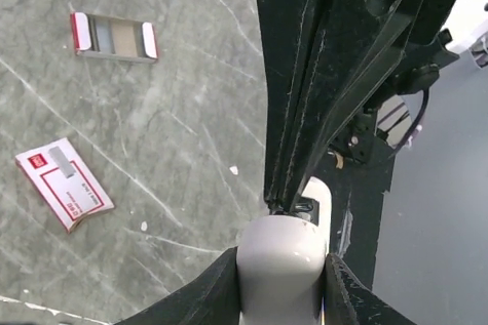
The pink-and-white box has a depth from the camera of 308 millimetres.
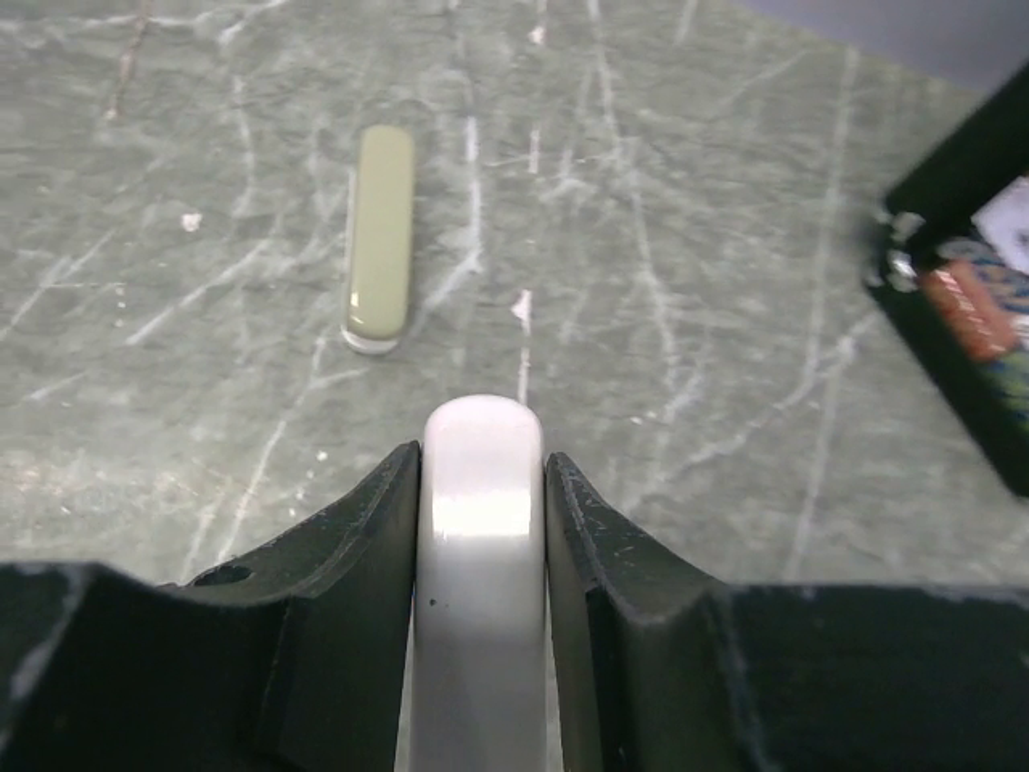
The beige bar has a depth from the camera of 298 millimetres.
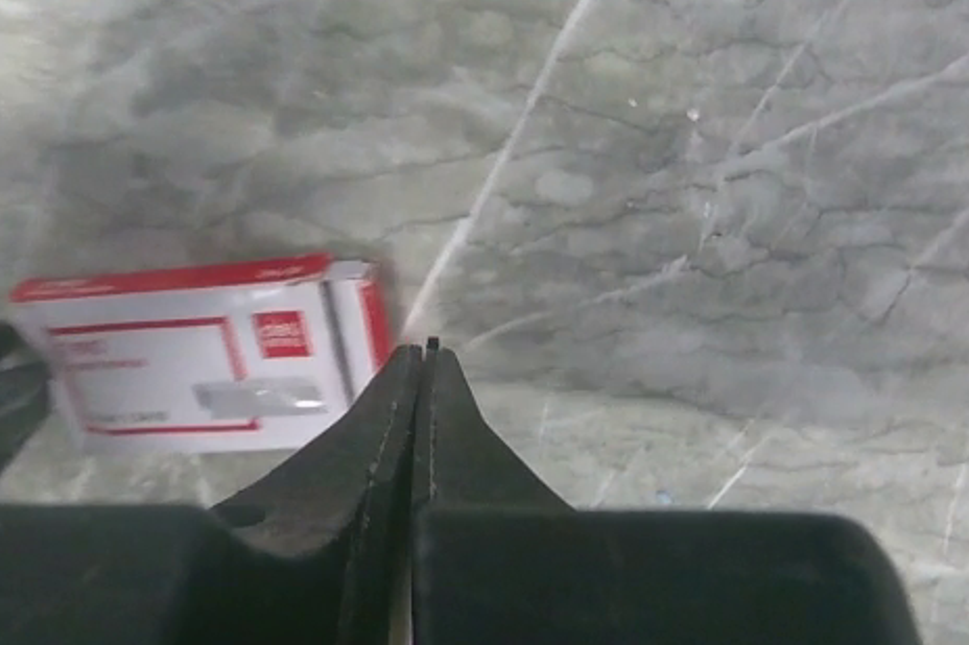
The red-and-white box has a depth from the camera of 162 millimetres.
